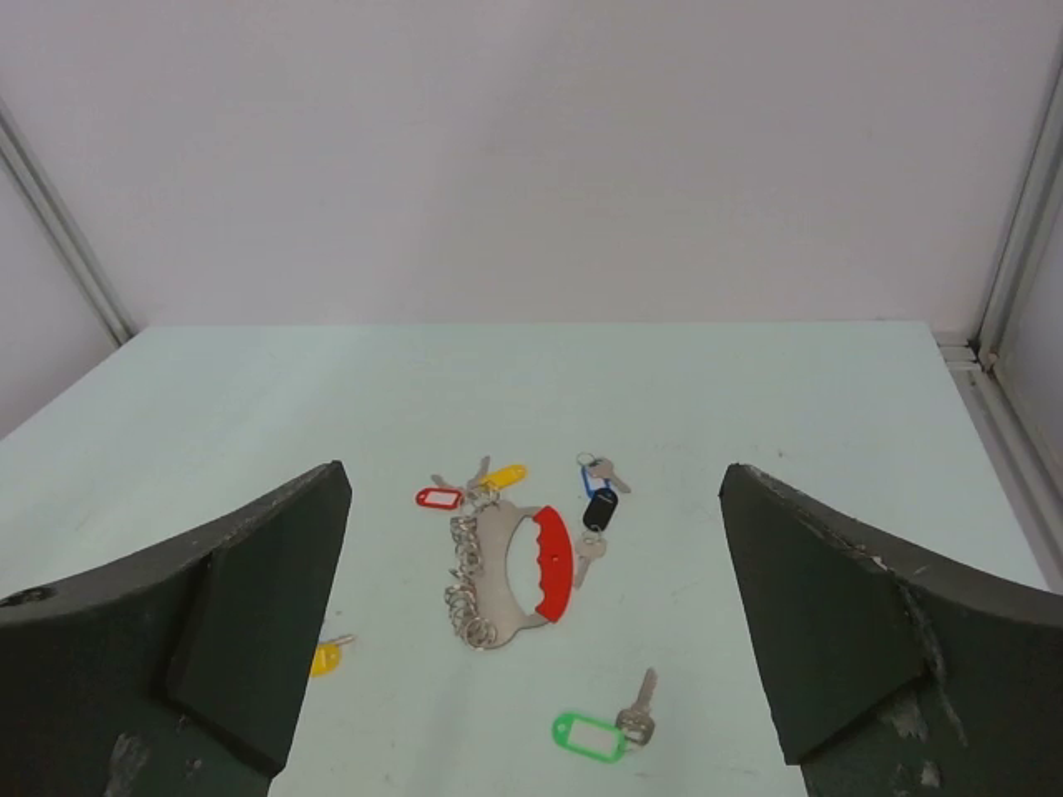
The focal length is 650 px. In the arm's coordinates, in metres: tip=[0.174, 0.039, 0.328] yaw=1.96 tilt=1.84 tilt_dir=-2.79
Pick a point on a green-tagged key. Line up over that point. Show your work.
Green-tagged key: at (598, 734)
Going straight down, the gripper lands: below the image
Gap right in the image ≈ -0.010 m
Gap up in the image ≈ 0.102 m
Image right, in the arm's axes = (cos(yaw), sin(yaw)) = (cos(1.96), sin(1.96)) = (-0.379, 0.925)
Image up, in the arm's axes = (-sin(yaw), cos(yaw)) = (-0.925, -0.379)
Move = gap right · image right + gap up · image up = -0.010 · (-0.379, 0.925) + 0.102 · (-0.925, -0.379) = (-0.091, -0.048) m
New position = tip + move = (0.174, 0.039) + (-0.091, -0.048) = (0.083, -0.009) m
Distance to move = √((-0.091)² + (-0.048)²) = 0.103 m
Lined up before the move (within 0.02 m)? 0.103 ≥ 0.02, so no
